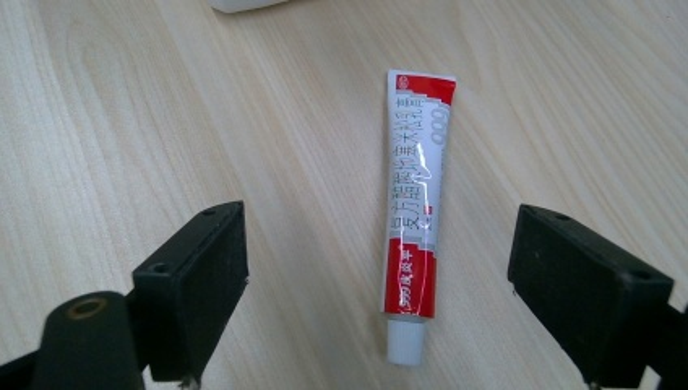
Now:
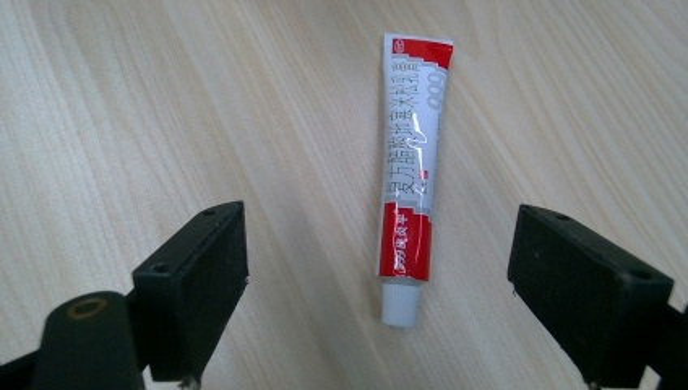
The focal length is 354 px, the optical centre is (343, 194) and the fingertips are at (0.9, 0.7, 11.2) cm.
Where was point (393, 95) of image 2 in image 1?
[397, 130]
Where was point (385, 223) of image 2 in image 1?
[390, 258]
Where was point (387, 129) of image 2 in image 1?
[391, 164]
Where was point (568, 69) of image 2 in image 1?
[568, 103]
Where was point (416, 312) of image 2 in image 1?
[422, 351]
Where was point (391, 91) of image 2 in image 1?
[396, 127]
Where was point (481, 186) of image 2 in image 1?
[484, 219]
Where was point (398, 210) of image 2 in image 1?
[403, 246]
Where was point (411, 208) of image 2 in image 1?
[416, 243]
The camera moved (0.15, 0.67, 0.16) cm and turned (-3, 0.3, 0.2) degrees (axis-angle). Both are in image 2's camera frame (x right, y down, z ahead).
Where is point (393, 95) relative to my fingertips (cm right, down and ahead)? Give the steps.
Same point in image 1: (397, 130)
Lens distortion: small
Corrected for the turn = (397, 130) rotated by (3, -0.3, -0.2) degrees = (395, 111)
Parallax in y = 111 − 95 = 16 px
Pixels from centre = 111 − 194 = -83 px
Depth = (focal length × move down − pixels from centre × move ahead) ÷ parallax = (354 × 0.67 − (-83) × 0.16) ÷ 16 = (237.18 − (-13.28)) ÷ 16 = 250.46 ÷ 16 = 15.7 cm
Right of the camera = (x − centre x) × depth ÷ focal length = (393 − 343) × 15.7 ÷ 354 = 2.2 cm
Down from the camera = (y − centre y) × depth ÷ focal length = (95 − 194) × 15.7 ÷ 354 = -4.4 cm
From the fingertips = (right, down, depth) − fingertips = (2.2, -4.4, 15.7) − (0.9, 0.7, 11.2) = (1.3, -5.1, 4.5) cm
If I closed now, would that point be between the fingertips? no
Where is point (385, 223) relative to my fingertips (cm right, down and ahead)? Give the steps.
Same point in image 1: (390, 258)
Lens distortion: small
Corrected for the turn = (390, 258) rotated by (3, -0.3, -0.2) degrees = (388, 239)
Parallax in y = 239 − 223 = 16 px
Pixels from centre = 239 − 194 = 45 px
Depth = (focal length × move down − pixels from centre × move ahead) ÷ parallax = (354 × 0.67 − 45 × 0.16) ÷ 16 = (237.18 − 7.2) ÷ 16 = 229.98 ÷ 16 = 14.4 cm
Right of the camera = (x − centre x) × depth ÷ focal length = (385 − 343) × 14.4 ÷ 354 = 1.7 cm
Down from the camera = (y − centre y) × depth ÷ focal length = (223 − 194) × 14.4 ÷ 354 = 1.2 cm
From the fingertips = (right, down, depth) − fingertips = (1.7, 1.2, 14.4) − (0.9, 0.7, 11.2) = (0.8, 0.5, 3.2) cm
If I closed now, would that point be between the fingertips? no
